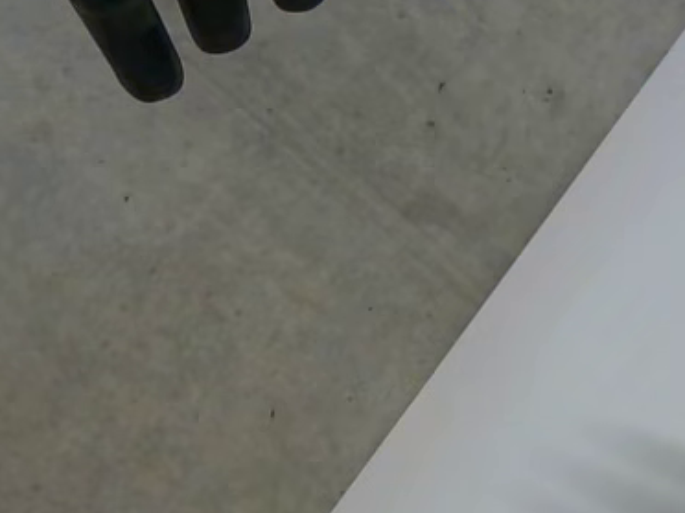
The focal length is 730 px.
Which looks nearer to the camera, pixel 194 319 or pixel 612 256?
pixel 612 256

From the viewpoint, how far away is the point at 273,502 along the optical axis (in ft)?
2.183

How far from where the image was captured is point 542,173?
723mm

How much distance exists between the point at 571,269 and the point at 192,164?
1.123 feet

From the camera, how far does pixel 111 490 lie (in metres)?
0.642

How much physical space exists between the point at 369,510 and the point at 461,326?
0.200m

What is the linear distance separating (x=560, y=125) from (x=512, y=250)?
0.465 ft

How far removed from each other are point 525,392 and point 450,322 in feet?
0.680

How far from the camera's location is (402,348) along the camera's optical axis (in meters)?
0.692

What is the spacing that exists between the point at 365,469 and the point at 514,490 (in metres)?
0.267

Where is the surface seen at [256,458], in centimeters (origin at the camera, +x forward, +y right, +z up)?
(66.4, -7.6, -18.3)

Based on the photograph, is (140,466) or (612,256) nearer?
(612,256)

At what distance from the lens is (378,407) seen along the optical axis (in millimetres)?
685

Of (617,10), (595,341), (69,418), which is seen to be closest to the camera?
(595,341)

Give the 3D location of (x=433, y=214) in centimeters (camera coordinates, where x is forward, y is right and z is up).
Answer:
(70.1, 8.9, 4.1)

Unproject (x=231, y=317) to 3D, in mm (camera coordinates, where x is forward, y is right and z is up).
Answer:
(663, -98, -54)

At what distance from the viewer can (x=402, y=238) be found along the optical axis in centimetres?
69.5

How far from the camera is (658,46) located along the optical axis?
0.753 meters

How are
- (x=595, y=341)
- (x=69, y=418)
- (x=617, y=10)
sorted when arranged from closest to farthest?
(x=595, y=341)
(x=69, y=418)
(x=617, y=10)

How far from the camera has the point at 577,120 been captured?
0.733 metres

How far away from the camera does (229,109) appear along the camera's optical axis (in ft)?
2.194

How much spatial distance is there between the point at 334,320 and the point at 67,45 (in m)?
0.330
